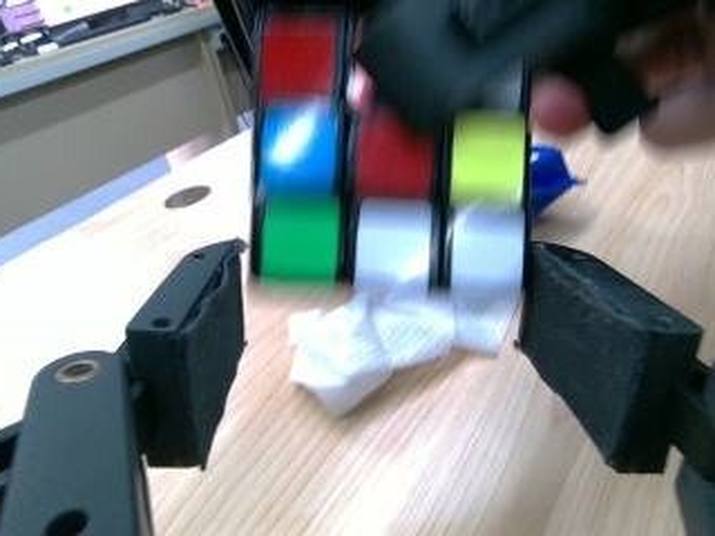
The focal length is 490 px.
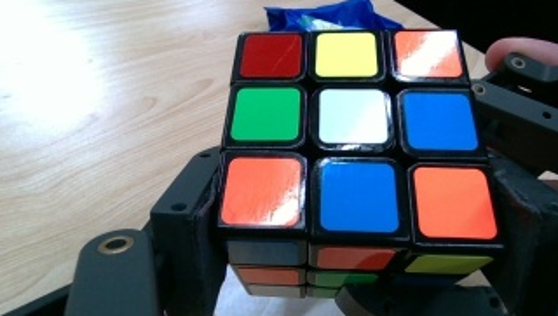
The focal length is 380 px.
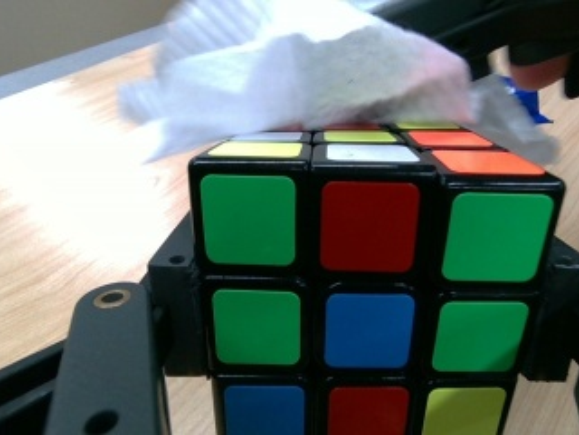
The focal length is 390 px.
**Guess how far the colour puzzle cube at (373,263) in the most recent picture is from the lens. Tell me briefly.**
Around 6.7 centimeters.

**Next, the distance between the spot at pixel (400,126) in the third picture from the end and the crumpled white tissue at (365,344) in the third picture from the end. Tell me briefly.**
Looks like 13.8 centimeters.

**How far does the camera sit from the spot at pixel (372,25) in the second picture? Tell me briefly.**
Around 37.3 centimeters.

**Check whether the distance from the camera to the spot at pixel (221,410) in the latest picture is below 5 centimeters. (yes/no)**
no

